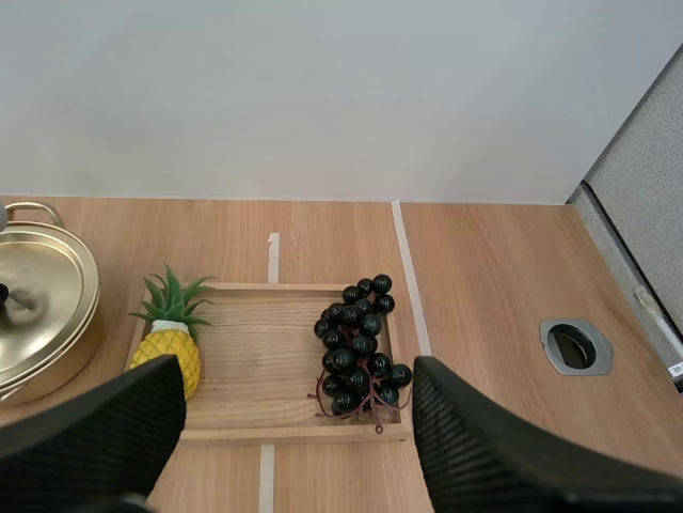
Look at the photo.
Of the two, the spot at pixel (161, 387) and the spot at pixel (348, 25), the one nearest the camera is the spot at pixel (161, 387).
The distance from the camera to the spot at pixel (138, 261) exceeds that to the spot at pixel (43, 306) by 5 in.
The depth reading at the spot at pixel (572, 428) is 16 in.
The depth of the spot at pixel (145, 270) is 18 in.
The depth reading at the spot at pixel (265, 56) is 15 in.
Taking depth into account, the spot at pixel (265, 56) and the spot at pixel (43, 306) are 12 in apart.
